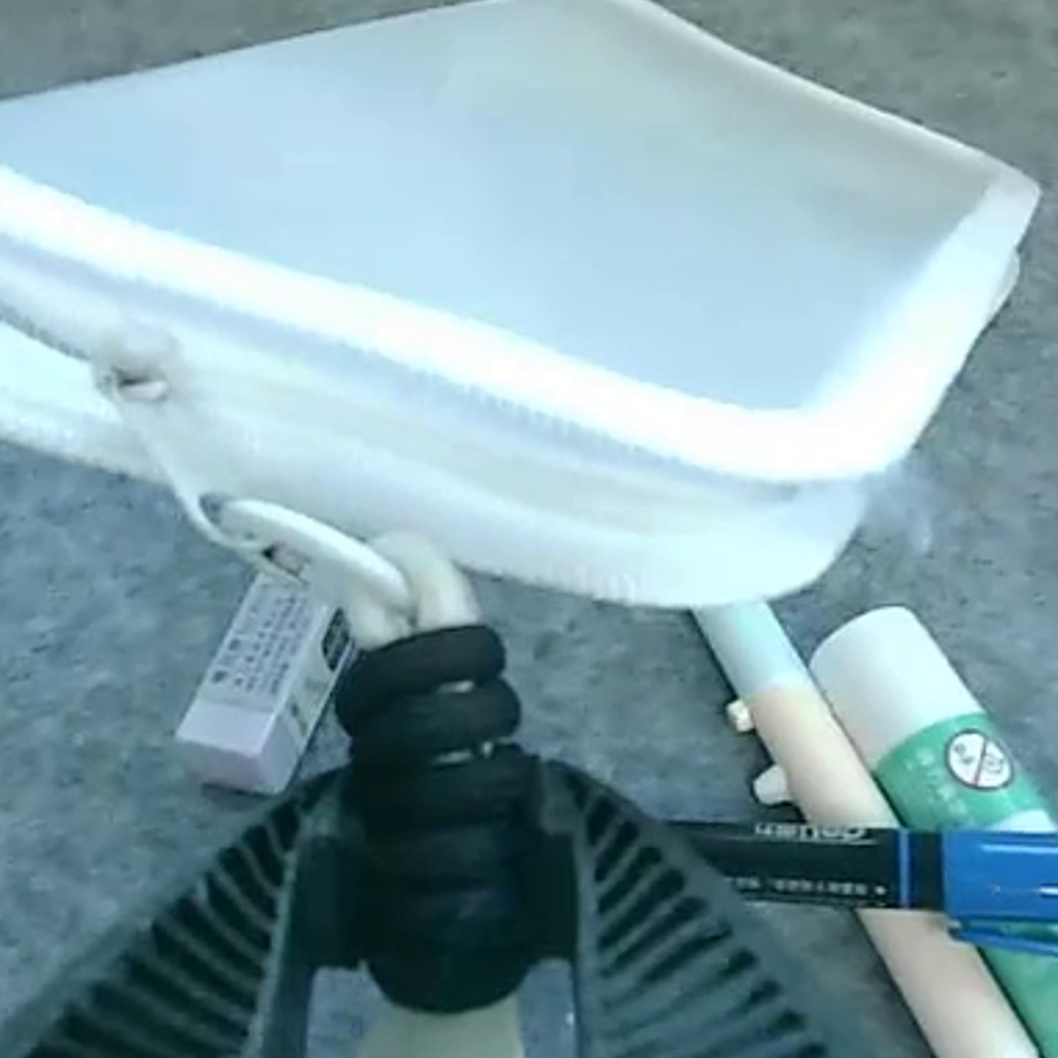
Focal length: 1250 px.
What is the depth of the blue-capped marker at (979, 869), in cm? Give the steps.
Real span: about 1.4 cm
Edge pixels: (977, 939), (981, 831)
Apparent span = sqrt((981 - 977)^2 + (939 - 831)^2) = 108 px
Distance = focal length * real span / apparent span = 1250 * 1.4 / 108 = 16.2 cm
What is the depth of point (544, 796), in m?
0.12
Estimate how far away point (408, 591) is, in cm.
13.0
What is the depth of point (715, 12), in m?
0.34
